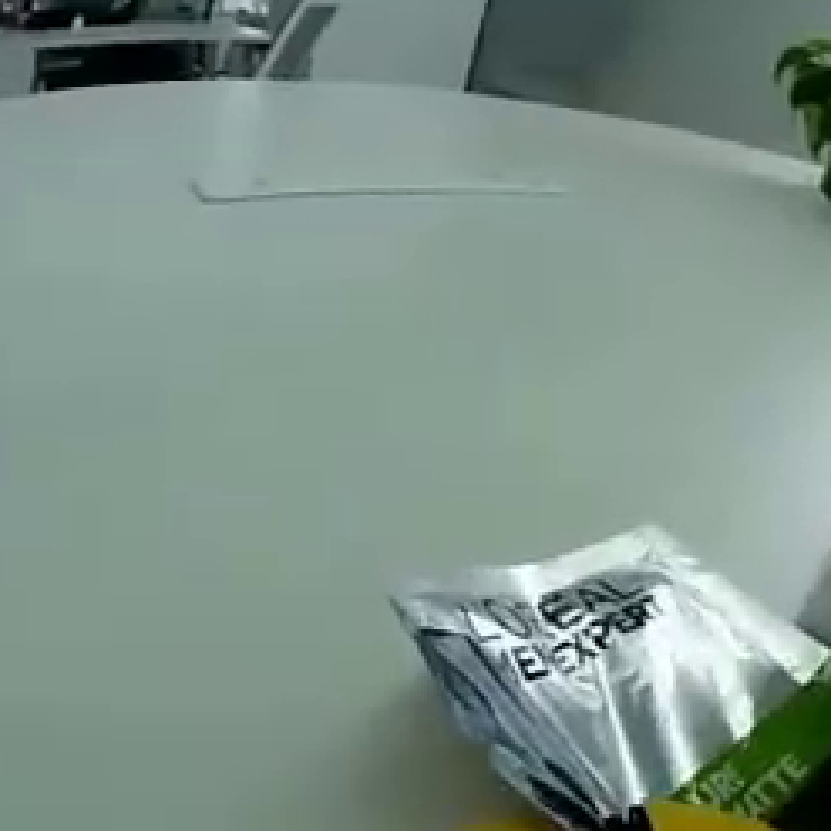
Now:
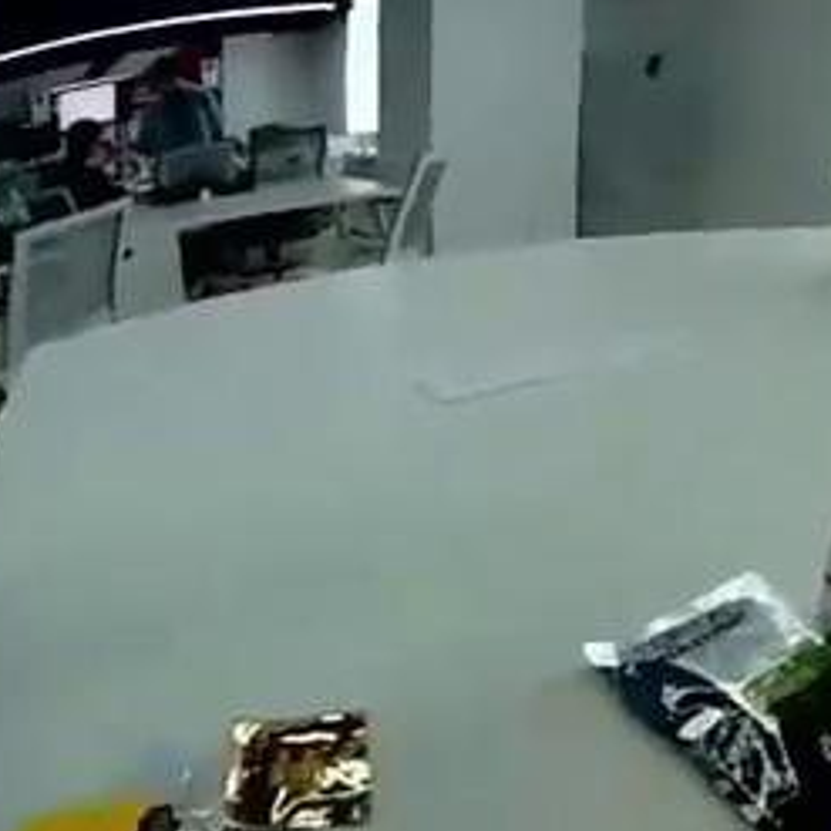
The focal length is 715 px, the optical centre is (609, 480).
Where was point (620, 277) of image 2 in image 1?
[498, 126]
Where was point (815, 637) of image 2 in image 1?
[795, 664]
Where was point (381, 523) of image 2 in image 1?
[32, 347]
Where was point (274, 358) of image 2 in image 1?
[39, 147]
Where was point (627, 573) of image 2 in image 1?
[421, 484]
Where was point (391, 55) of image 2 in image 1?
out of view
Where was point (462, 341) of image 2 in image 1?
[275, 146]
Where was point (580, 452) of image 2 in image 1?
[388, 280]
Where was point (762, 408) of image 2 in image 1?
[671, 276]
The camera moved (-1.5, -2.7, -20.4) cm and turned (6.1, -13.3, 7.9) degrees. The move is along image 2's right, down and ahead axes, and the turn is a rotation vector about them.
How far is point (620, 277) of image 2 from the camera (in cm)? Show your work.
Same point in image 1: (498, 126)
Lens distortion: too large to triangulate
Estimated depth ≈ 103.0 cm
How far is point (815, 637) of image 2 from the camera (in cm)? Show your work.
Same point in image 1: (795, 664)
Lens distortion: too large to triangulate
Estimated depth ≈ 35.0 cm
